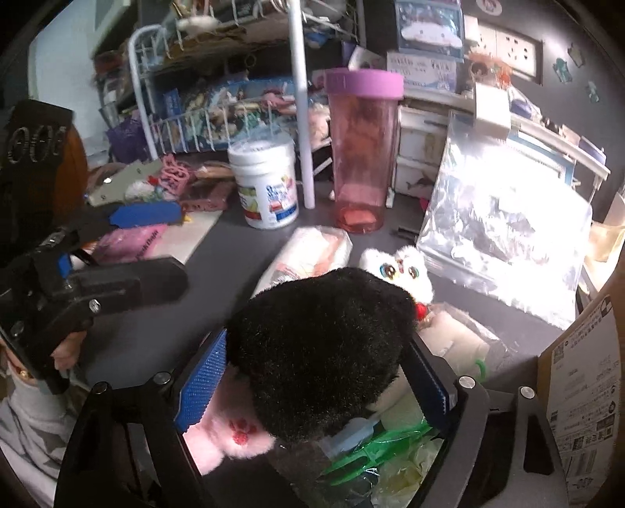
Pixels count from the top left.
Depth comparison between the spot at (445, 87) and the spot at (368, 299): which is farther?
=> the spot at (445, 87)
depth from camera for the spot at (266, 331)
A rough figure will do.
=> ~0.10m
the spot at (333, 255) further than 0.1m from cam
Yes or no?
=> yes
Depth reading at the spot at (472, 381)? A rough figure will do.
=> ~0.07m
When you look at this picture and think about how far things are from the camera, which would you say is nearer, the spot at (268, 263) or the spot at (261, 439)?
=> the spot at (261, 439)
